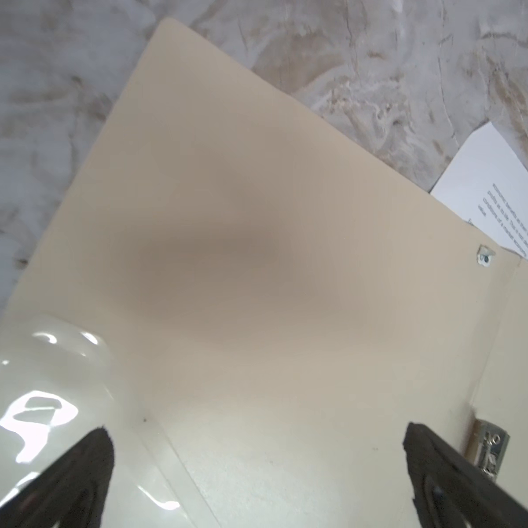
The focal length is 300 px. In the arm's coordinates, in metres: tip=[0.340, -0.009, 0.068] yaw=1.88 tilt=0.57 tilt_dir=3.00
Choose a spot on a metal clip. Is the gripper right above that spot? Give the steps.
Metal clip: at (489, 441)
Where the gripper would land: (223, 387)
Error right in the picture ≈ 0.171 m
Error up in the picture ≈ -0.045 m
Picture right, in the arm's axes = (cos(yaw), sin(yaw)) = (cos(1.88), sin(1.88)) = (-0.304, 0.953)
Picture up, in the arm's axes = (-sin(yaw), cos(yaw)) = (-0.953, -0.304)
Move = error right × picture right + error up × picture up = 0.171 × (-0.304, 0.953) + (-0.045) × (-0.953, -0.304) = (-0.009, 0.177) m
Target = tip + move = (0.340, -0.009) + (-0.009, 0.177) = (0.331, 0.168) m
Distance to move = √((-0.009)² + 0.177²) = 0.177 m
Lined up (within 0.02 m)? 0.177 ≥ 0.02, so no
